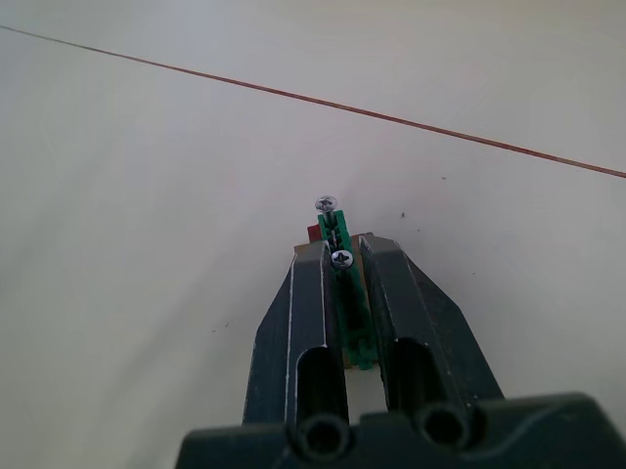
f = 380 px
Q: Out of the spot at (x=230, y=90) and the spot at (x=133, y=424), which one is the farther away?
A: The spot at (x=230, y=90)
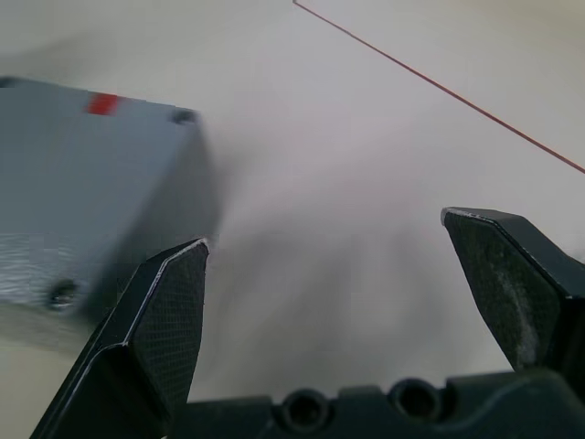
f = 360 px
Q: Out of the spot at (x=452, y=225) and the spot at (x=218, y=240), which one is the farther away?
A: The spot at (x=218, y=240)
